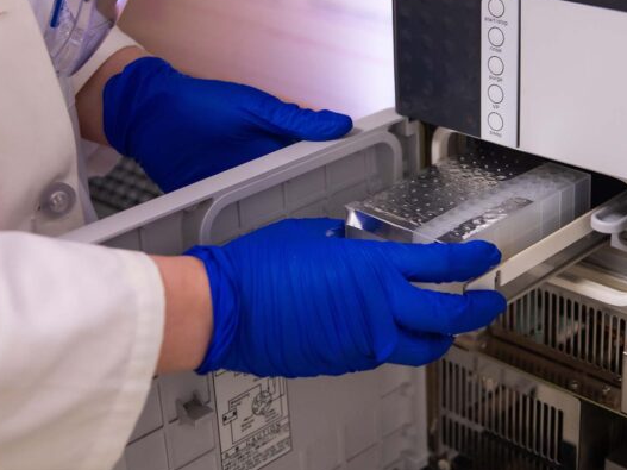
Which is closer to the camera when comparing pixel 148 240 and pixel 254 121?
pixel 148 240

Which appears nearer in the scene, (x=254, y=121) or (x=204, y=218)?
(x=204, y=218)

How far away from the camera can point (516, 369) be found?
45.4 inches

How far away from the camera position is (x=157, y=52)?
184 centimetres

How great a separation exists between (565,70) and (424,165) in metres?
0.26

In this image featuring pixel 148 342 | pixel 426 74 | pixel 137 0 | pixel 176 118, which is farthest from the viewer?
pixel 137 0

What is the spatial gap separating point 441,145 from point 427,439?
38cm

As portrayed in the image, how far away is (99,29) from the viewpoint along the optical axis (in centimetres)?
115

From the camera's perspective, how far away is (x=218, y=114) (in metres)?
1.22

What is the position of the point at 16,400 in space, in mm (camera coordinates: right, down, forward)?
(-218, 121, 817)

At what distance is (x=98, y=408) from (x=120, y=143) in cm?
55

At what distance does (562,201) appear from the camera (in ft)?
3.29

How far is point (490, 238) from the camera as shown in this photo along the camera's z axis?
95 cm

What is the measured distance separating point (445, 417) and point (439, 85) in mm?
429

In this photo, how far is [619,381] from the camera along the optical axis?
3.50 ft

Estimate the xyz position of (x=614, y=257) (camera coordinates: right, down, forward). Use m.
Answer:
(0.30, 0.02, 1.07)

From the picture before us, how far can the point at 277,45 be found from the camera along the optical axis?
1.62 m

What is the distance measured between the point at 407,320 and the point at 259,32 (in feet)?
2.74

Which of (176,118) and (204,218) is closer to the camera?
(204,218)

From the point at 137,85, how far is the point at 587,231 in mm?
584

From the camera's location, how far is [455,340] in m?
1.19

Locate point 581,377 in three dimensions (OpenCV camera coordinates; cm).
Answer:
(27, 14, 110)

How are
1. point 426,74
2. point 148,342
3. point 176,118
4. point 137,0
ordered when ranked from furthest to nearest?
point 137,0 → point 176,118 → point 426,74 → point 148,342
